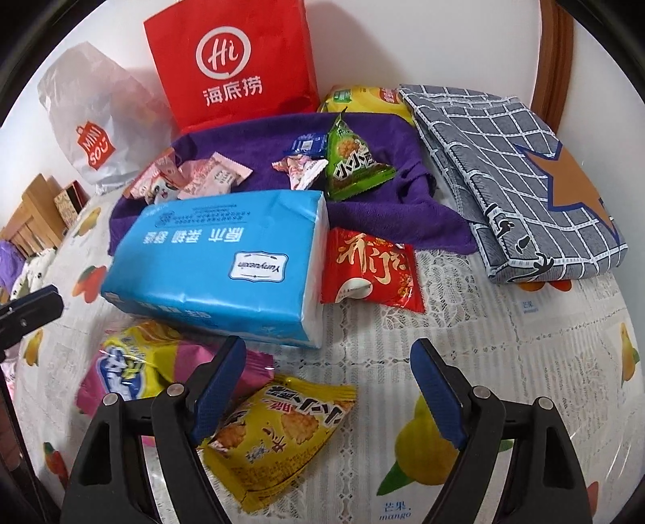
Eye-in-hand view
(1) So how far away from us is the spot at (476, 137) in this picture? I need it in millimeters.
Solution: Approx. 247 mm.
(2) How much further from the camera does the spot at (344, 77) appear to be than the spot at (371, 455)? I need it in millimeters.
Solution: Approx. 230 mm.
(3) Give me the range from the camera to the spot at (392, 396). I need it in millimeters.
Solution: Approx. 127 mm.
